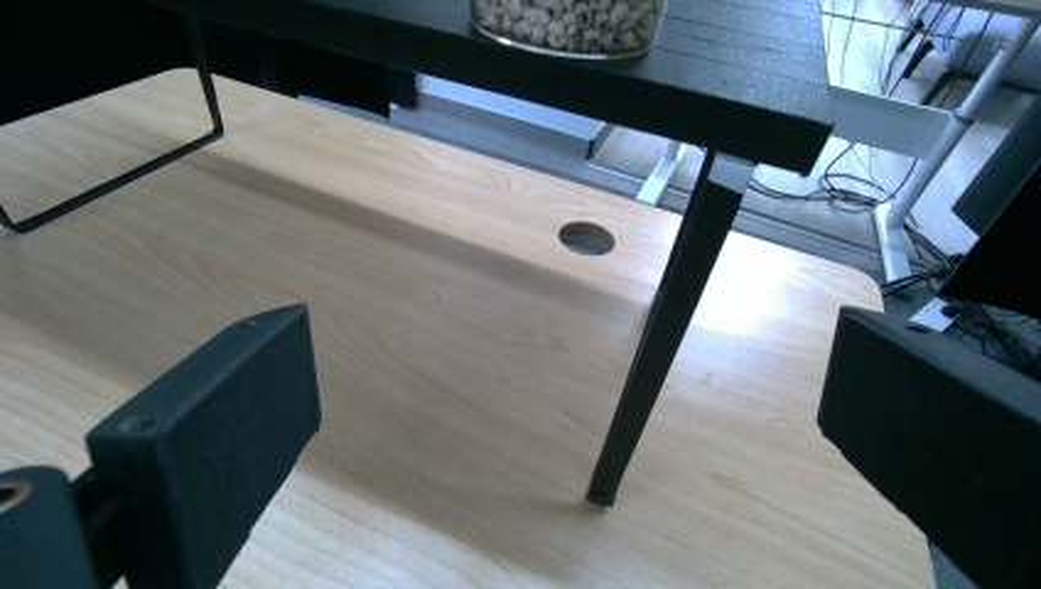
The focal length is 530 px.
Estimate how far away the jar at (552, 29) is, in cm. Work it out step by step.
True size: about 5.6 cm
Opposite edges: (479, 29), (656, 29)
Size in the image = 656 - 479 = 177 px
Depth = focal length * true size / size in the image = 530 * 5.6 / 177 = 16.8 cm
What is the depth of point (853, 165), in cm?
203.7
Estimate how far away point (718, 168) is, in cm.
16.3
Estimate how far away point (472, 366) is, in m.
0.347
